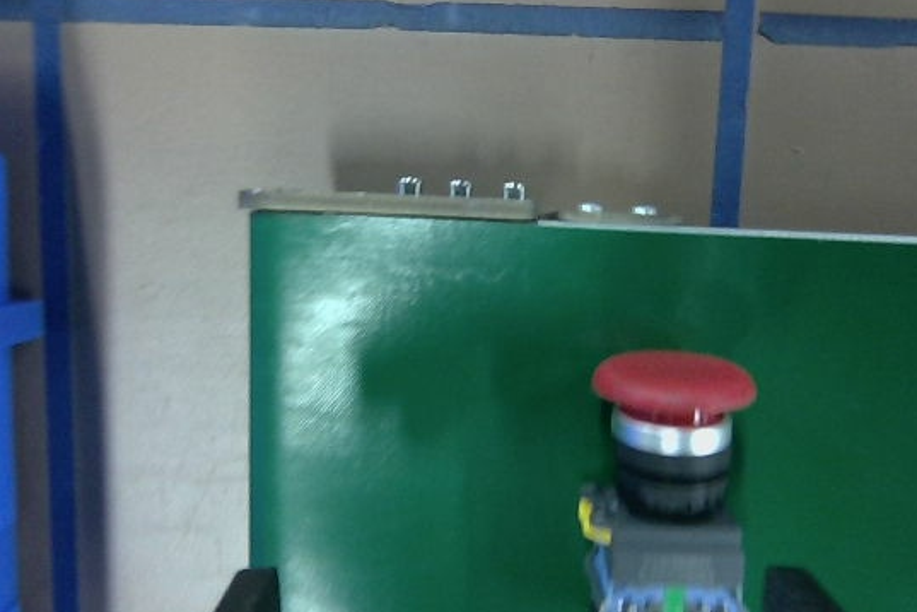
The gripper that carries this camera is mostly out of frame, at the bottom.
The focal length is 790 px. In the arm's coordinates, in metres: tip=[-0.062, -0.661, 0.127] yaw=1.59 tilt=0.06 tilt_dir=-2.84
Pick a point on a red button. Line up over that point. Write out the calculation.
Red button: pixel (673, 388)
Where the gripper would land: (517, 493)
Error right in the image: about 0.041 m
Error up in the image: about 0.031 m
Image right, in the arm's axes = (cos(yaw), sin(yaw)) = (cos(1.59), sin(1.59)) = (-0.019, 1.000)
Image up, in the arm's axes = (-sin(yaw), cos(yaw)) = (-1.000, -0.019)
Move = error right * image right + error up * image up = 0.041 * (-0.019, 1.000) + 0.031 * (-1.000, -0.019) = (-0.032, 0.040) m
New position = tip + move = (-0.062, -0.661) + (-0.032, 0.040) = (-0.094, -0.621) m
Length of the move = sqrt((-0.032)^2 + 0.040^2) = 0.051 m
Lined up before the move (within 0.02 m)? 0.051 >= 0.02, so no
